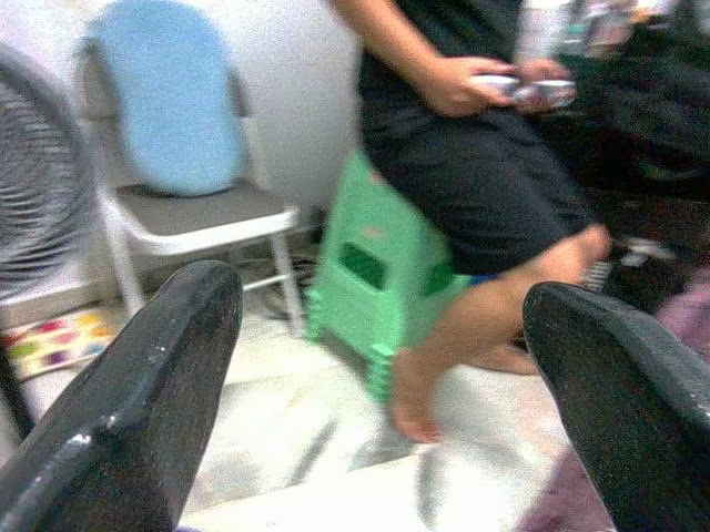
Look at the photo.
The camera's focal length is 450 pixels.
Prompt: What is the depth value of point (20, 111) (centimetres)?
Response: 46cm.

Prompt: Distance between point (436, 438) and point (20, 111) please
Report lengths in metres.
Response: 0.93m.

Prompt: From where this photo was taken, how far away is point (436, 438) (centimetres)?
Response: 100cm.

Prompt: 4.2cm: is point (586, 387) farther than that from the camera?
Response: Yes.

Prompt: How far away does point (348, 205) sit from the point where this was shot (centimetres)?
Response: 103cm.

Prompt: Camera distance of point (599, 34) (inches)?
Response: 48in.

